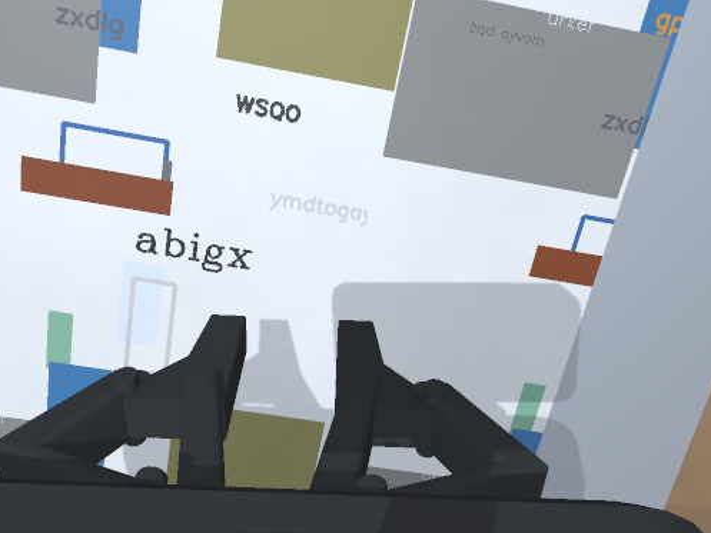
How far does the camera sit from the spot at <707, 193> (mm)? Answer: 189 mm
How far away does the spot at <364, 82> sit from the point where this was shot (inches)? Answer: 6.8 in
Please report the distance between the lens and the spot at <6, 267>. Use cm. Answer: 18.8 cm
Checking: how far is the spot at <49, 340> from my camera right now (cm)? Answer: 19.7 cm
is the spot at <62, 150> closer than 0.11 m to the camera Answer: nope
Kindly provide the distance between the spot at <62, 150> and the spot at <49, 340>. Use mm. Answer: 61 mm
